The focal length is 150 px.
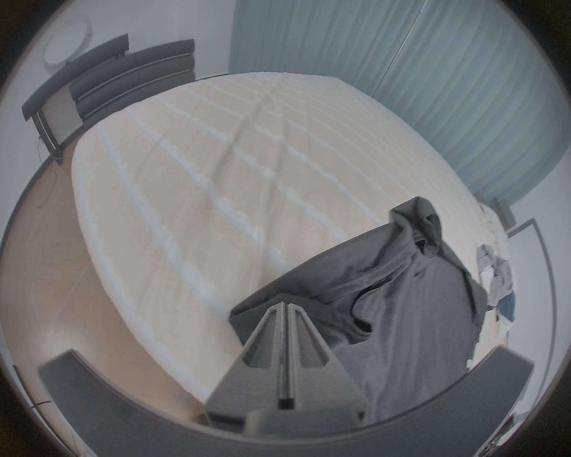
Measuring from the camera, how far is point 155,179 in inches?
6.23

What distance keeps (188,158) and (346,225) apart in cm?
23.6

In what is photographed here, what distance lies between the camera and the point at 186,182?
168 millimetres

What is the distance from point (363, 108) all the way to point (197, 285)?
31.68 inches

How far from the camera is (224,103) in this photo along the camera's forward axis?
0.266 m

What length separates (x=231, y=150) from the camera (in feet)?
0.678

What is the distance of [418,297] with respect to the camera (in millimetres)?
175

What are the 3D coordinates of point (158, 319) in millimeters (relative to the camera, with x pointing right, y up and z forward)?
(-114, -82, 103)

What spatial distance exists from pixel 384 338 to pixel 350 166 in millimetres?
275

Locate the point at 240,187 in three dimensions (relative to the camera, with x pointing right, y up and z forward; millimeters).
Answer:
(-55, 51, 184)

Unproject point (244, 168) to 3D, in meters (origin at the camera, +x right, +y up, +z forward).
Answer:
(-0.055, 0.081, 0.198)

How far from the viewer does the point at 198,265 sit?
0.135 m

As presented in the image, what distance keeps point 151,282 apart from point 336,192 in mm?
254

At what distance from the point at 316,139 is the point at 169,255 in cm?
30.3

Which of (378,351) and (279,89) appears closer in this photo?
(378,351)

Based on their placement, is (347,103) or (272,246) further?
(347,103)

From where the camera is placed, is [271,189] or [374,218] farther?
[374,218]

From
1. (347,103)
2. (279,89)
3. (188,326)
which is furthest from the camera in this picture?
(347,103)

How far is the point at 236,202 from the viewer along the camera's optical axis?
0.174m

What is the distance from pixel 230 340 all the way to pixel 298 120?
1.267 ft

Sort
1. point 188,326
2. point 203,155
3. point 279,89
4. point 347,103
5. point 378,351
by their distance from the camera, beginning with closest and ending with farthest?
point 188,326
point 378,351
point 203,155
point 279,89
point 347,103

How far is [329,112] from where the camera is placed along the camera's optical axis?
36.5 cm

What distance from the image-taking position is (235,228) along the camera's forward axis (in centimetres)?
16.1
